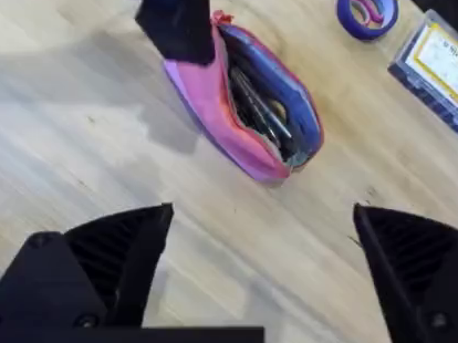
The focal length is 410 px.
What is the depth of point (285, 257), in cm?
52.3
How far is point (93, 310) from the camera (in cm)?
11.1
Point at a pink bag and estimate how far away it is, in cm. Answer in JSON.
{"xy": [250, 79], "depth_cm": 51.9}
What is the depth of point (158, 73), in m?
0.518
